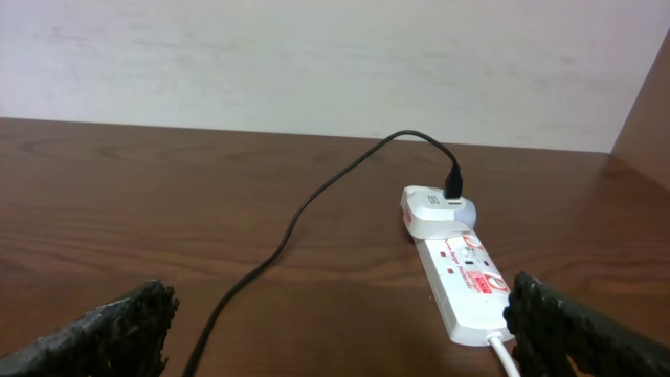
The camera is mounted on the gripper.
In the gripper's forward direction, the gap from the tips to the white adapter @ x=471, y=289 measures 15.7 centimeters.
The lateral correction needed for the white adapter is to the right.
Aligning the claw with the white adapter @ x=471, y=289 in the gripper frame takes 11.9 centimeters right and 13.0 centimeters down.
